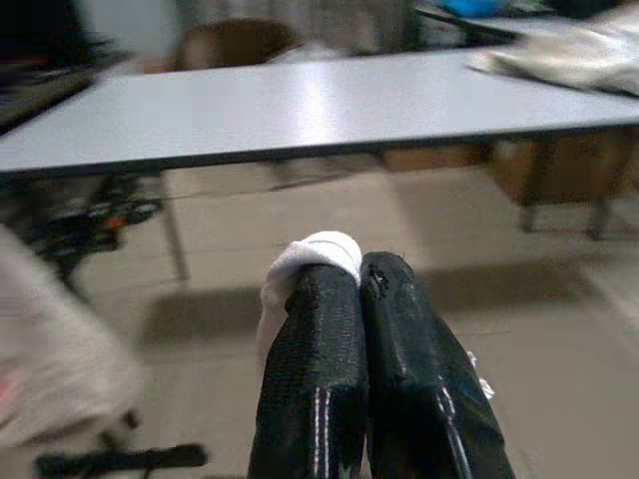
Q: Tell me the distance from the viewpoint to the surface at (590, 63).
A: 28.9 inches.
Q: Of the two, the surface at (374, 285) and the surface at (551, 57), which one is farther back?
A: The surface at (551, 57).
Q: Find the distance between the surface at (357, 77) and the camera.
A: 35.5 inches.
